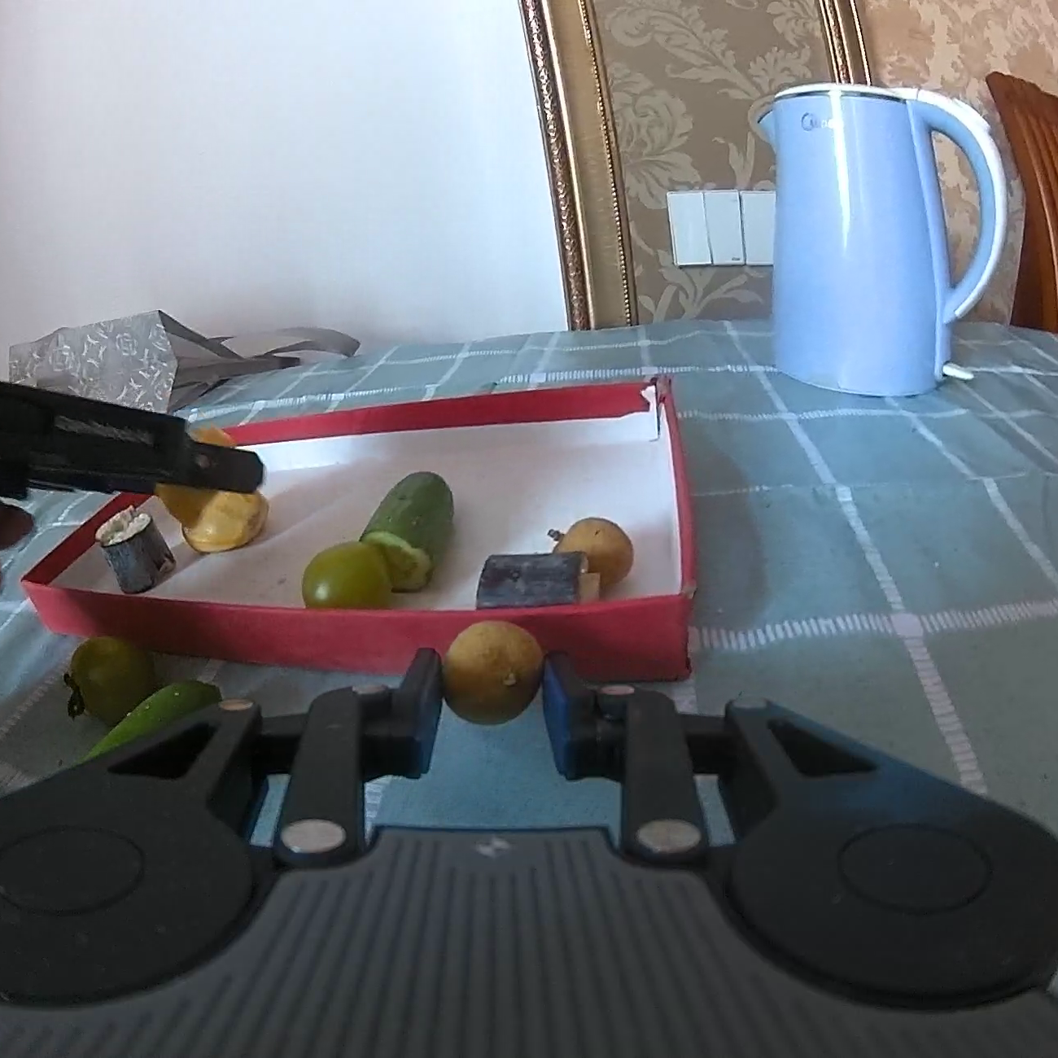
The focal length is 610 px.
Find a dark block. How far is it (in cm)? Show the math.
Position in the image: (530, 580)
Edge pixels: (478, 582), (597, 577)
Span in pixels = √((597 − 478)² + (582 − 577)²) = 119 px
Real span ≈ 3.8 cm
Depth = focal length × real span ÷ span in pixels = 610 × 3.8 ÷ 119 = 19.5 cm
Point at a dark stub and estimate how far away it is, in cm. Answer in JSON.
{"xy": [135, 552], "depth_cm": 27.3}
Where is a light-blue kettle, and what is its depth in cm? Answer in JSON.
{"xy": [869, 237], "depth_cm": 33.2}
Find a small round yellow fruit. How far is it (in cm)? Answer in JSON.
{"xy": [492, 671], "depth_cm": 12.8}
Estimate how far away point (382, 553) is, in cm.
23.1
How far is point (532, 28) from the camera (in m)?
0.522
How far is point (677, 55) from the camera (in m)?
0.520
